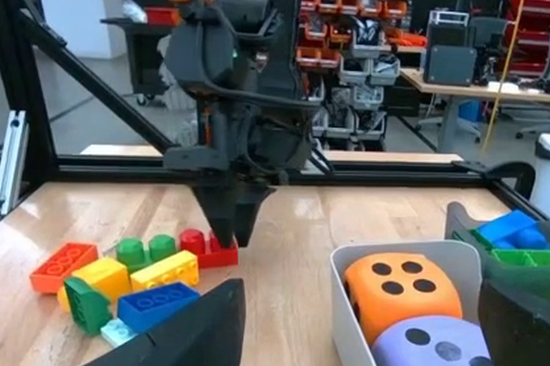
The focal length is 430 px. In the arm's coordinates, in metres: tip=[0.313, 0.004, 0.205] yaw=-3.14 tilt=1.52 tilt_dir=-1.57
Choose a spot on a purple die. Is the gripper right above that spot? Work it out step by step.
Purple die: pixel (429, 349)
Where the gripper would land: below the image
Error right in the image ≈ 0.059 m
Error up in the image ≈ 0.119 m
Image right, in the arm's axes = (cos(yaw), sin(yaw)) = (cos(-3.14), sin(-3.14)) = (-1.000, -0.002)
Image up, in the arm's axes = (-sin(yaw), cos(yaw)) = (0.002, -1.000)
Move = error right · image right + error up · image up = 0.059 · (-1.000, -0.002) + 0.119 · (0.002, -1.000) = (-0.059, -0.119) m
Goal = tip + move = (0.313, 0.004) + (-0.059, -0.119) = (0.254, -0.115) m
Length of the move = √((-0.059)² + (-0.119)²) = 0.133 m
Lined up (within 0.02 m)? 0.133 ≥ 0.02, so no
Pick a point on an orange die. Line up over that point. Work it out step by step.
Orange die: pixel (399, 287)
Where the gripper would land: below the image
Error right in the image ≈ 0.050 m
Error up in the image ≈ 0.184 m
Image right, in the arm's axes = (cos(yaw), sin(yaw)) = (cos(-3.14), sin(-3.14)) = (-1.000, -0.002)
Image up, in the arm's axes = (-sin(yaw), cos(yaw)) = (0.002, -1.000)
Move = error right · image right + error up · image up = 0.050 · (-1.000, -0.002) + 0.184 · (0.002, -1.000) = (-0.050, -0.184) m
Goal = tip + move = (0.313, 0.004) + (-0.050, -0.184) = (0.263, -0.180) m
Length of the move = √((-0.050)² + (-0.184)²) = 0.191 m
Already lined up (within 0.02 m)? 0.191 ≥ 0.02, so no
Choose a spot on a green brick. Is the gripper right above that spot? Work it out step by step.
Green brick: pixel (87, 300)
Where the gripper would land: below the image
Error right in the image ≈ -0.206 m
Error up in the image ≈ 0.207 m
Image right, in the arm's axes = (cos(yaw), sin(yaw)) = (cos(-3.14), sin(-3.14)) = (-1.000, -0.002)
Image up, in the arm's axes = (-sin(yaw), cos(yaw)) = (0.002, -1.000)
Move = error right · image right + error up · image up = -0.206 · (-1.000, -0.002) + 0.207 · (0.002, -1.000) = (0.206, -0.207) m
Goal = tip + move = (0.313, 0.004) + (0.206, -0.207) = (0.519, -0.203) m
Length of the move = √(0.206² + (-0.207)²) = 0.292 m
Lined up (within 0.02 m)? 0.292 ≥ 0.02, so no
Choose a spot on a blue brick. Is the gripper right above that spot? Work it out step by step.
Blue brick: pixel (151, 306)
Where the gripper would land: below the image
Error right in the image ≈ -0.156 m
Error up in the image ≈ 0.215 m
Image right, in the arm's axes = (cos(yaw), sin(yaw)) = (cos(-3.14), sin(-3.14)) = (-1.000, -0.002)
Image up, in the arm's axes = (-sin(yaw), cos(yaw)) = (0.002, -1.000)
Move = error right · image right + error up · image up = -0.156 · (-1.000, -0.002) + 0.215 · (0.002, -1.000) = (0.156, -0.215) m
Goal = tip + move = (0.313, 0.004) + (0.156, -0.215) = (0.469, -0.211) m
Length of the move = √(0.156² + (-0.215)²) = 0.266 m
Lined up (within 0.02 m)? 0.266 ≥ 0.02, so no
